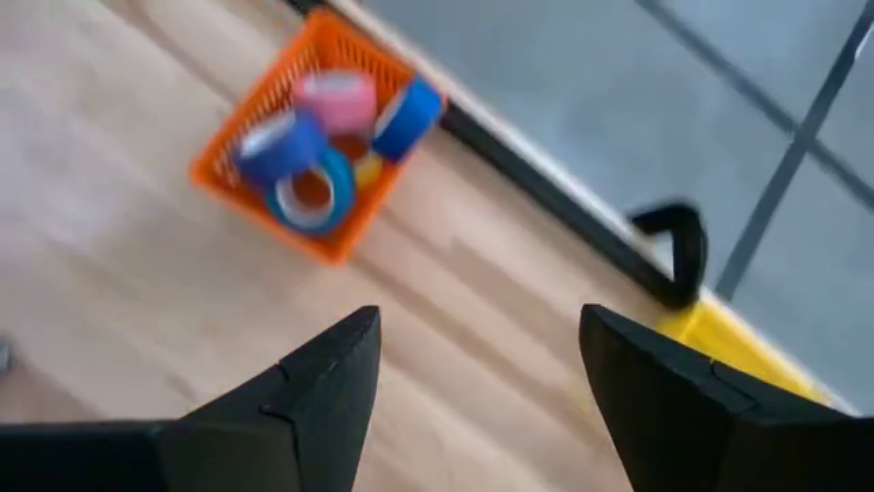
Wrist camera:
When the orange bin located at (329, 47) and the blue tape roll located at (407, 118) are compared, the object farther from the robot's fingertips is the orange bin.
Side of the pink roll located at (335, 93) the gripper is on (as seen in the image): right
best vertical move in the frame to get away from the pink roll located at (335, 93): down
